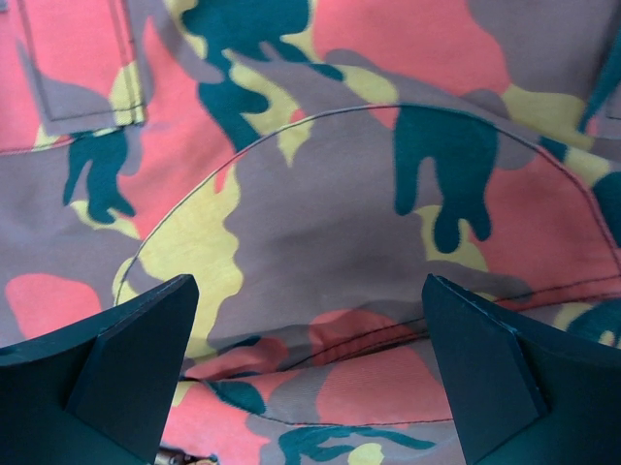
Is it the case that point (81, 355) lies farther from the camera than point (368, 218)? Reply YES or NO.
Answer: NO
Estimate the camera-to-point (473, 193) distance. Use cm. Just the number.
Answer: 16.8
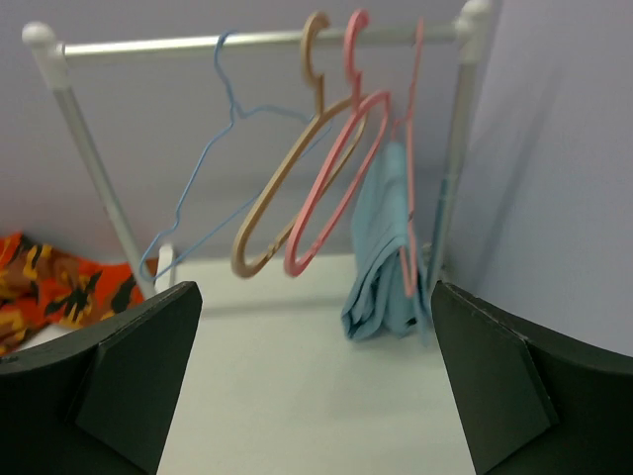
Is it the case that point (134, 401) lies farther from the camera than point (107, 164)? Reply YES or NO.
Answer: NO
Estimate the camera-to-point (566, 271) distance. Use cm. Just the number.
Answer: 47.1
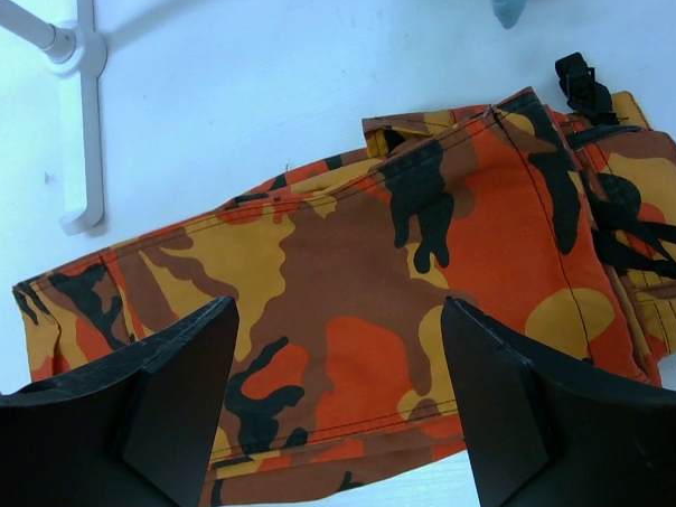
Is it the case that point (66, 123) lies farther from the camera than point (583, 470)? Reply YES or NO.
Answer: YES
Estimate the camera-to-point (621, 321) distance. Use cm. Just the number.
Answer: 23.3
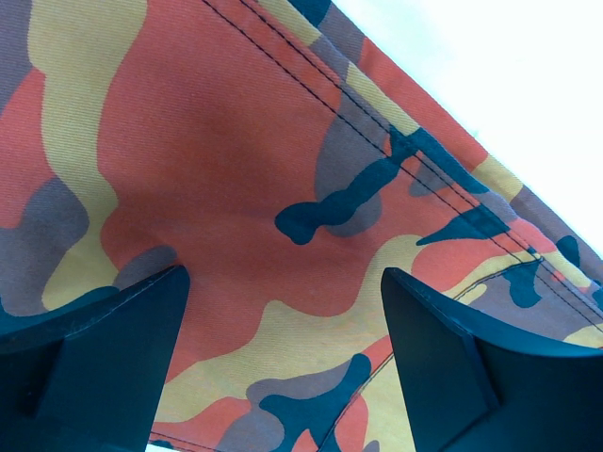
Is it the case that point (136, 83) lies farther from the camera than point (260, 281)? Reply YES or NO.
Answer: NO
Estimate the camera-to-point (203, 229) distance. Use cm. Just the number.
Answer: 14.1
